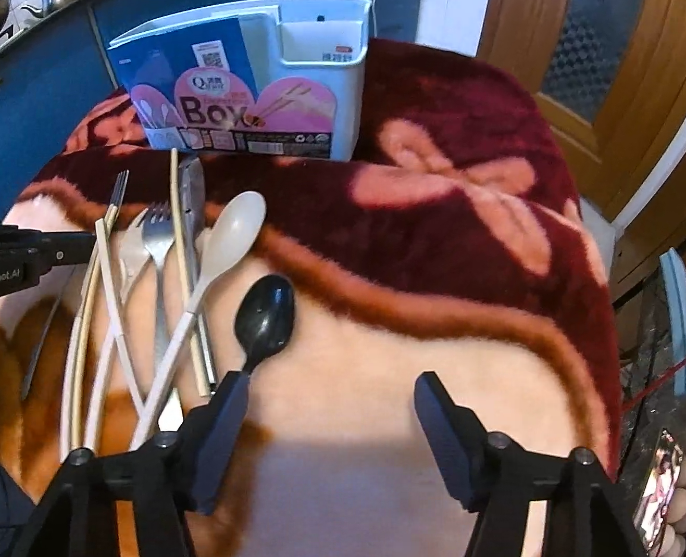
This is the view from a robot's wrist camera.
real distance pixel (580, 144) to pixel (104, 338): 1498mm
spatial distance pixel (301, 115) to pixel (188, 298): 135mm
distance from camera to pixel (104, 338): 145mm
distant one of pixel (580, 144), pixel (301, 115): pixel (580, 144)
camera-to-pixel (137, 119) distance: 271mm
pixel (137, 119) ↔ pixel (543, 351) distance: 423mm
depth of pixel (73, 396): 122mm
